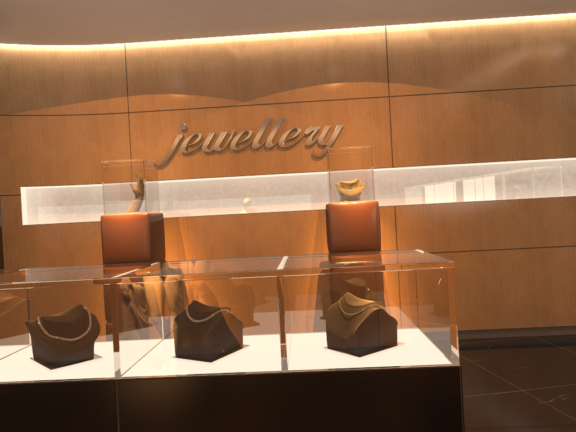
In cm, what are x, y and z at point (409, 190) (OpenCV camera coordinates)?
(128, -26, 525)

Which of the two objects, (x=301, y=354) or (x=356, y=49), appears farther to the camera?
(x=356, y=49)

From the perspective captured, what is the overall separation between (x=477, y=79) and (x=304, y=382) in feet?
14.5

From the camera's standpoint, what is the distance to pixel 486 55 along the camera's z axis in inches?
205

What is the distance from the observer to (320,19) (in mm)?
4906

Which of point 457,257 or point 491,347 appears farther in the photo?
point 457,257

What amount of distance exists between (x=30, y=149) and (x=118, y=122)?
95 cm

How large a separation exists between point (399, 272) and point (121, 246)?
11.0ft

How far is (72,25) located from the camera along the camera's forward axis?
4.71 metres

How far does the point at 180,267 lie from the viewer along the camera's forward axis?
2.09m

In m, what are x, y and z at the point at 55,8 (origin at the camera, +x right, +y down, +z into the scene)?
(-2.02, -1.80, 4.33)

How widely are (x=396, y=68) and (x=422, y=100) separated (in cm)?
44

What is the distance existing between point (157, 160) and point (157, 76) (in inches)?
35.1

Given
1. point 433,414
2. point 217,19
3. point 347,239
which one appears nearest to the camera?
point 433,414

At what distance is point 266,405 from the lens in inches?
71.2

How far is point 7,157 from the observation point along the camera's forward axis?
5.18 metres

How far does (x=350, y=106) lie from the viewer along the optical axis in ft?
17.3

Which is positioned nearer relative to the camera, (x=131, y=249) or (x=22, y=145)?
(x=131, y=249)

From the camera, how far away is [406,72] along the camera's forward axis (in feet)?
17.2

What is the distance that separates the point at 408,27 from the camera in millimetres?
5234

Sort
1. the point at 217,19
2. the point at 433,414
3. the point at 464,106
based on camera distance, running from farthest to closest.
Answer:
the point at 464,106 > the point at 217,19 > the point at 433,414

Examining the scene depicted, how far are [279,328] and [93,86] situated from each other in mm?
4471

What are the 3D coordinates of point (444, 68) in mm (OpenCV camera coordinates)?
(1634, -1540, 5222)
